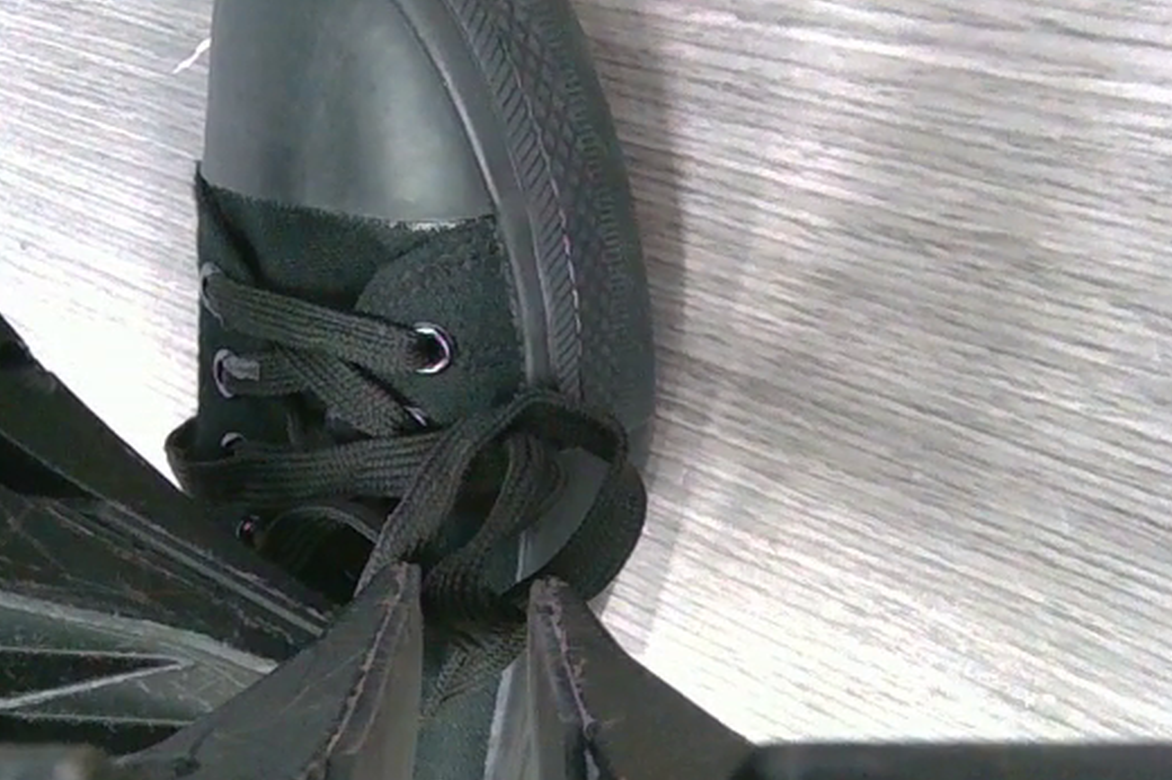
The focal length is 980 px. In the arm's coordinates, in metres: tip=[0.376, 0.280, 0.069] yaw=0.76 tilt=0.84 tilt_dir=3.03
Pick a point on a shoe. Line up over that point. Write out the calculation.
Shoe: pixel (427, 368)
Spot straight below the gripper: (476, 585)
Gap right in the image ≈ -0.019 m
Gap up in the image ≈ 0.031 m
Image right, in the arm's axes = (cos(yaw), sin(yaw)) = (cos(0.76), sin(0.76)) = (0.725, 0.689)
Image up, in the arm's axes = (-sin(yaw), cos(yaw)) = (-0.689, 0.725)
Move = gap right × image right + gap up × image up = -0.019 × (0.725, 0.689) + 0.031 × (-0.689, 0.725) = (-0.035, 0.009) m
Target = tip + move = (0.376, 0.280) + (-0.035, 0.009) = (0.341, 0.289) m
Length of the move = √((-0.035)² + 0.009²) = 0.036 m
Lined up to begin with (within 0.02 m)? 0.036 ≥ 0.02, so no
